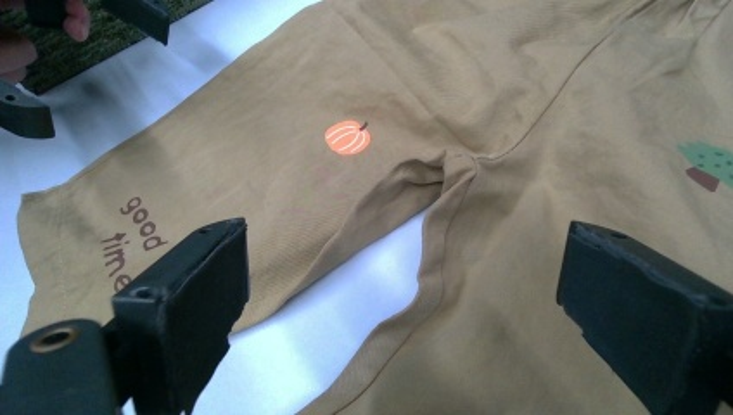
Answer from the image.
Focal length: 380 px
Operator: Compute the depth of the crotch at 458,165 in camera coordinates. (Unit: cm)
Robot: Around 16.4 cm.
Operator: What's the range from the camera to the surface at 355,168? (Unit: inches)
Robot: Around 7.8 in.
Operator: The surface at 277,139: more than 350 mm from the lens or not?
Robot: No.
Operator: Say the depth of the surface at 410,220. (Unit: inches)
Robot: Around 6.9 in.
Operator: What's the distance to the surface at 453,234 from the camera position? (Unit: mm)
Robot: Around 163 mm.
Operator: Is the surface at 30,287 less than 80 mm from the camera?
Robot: No.
